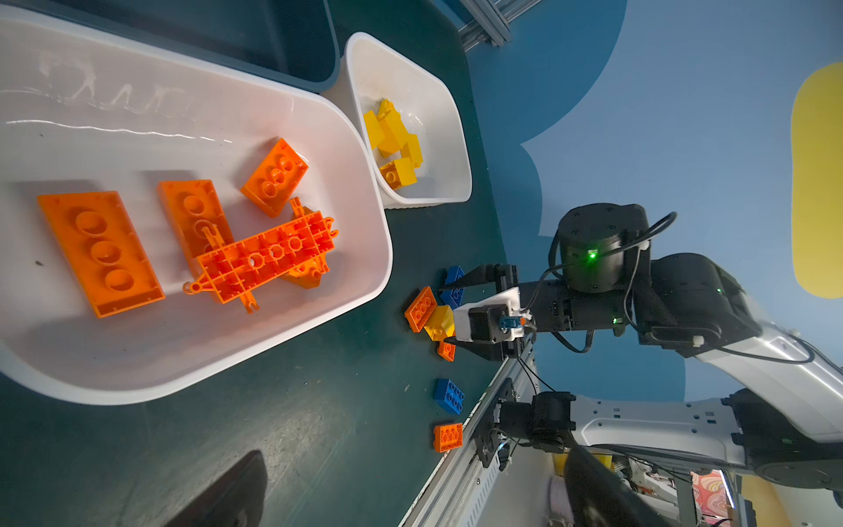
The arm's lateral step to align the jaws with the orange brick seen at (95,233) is 179 millimetres left.
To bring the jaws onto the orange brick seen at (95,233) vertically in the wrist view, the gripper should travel 40 millimetres up.
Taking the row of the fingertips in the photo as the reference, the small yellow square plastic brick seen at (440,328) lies above it.
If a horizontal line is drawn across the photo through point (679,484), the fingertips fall above it.
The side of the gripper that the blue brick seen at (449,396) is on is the right.
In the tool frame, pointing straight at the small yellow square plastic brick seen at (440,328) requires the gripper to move down.
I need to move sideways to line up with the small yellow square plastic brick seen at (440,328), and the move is 42 millimetres right.
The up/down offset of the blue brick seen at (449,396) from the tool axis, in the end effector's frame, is 235 millimetres down.
